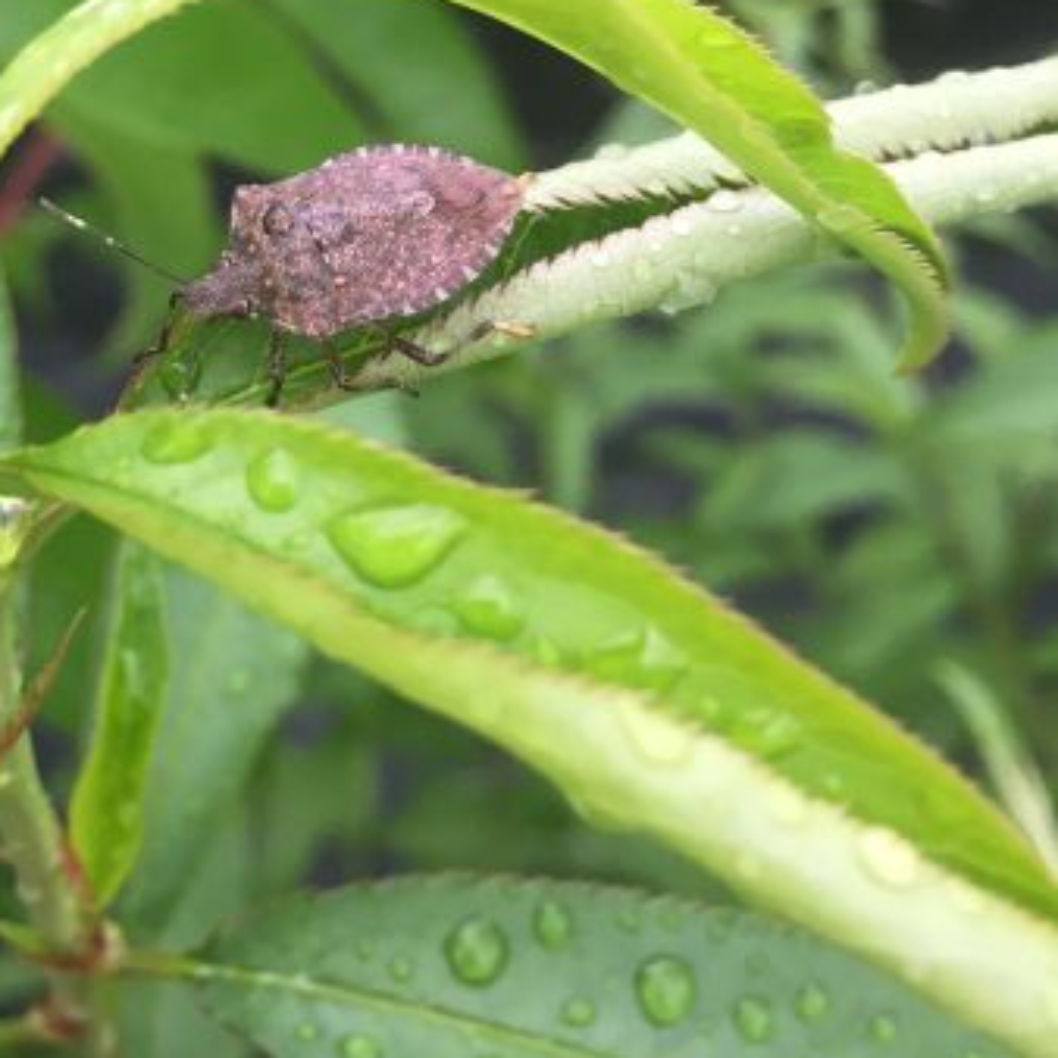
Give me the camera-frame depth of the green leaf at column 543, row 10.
11.9 centimetres
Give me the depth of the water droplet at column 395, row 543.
11.5 centimetres
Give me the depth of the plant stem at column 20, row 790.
14.7 centimetres
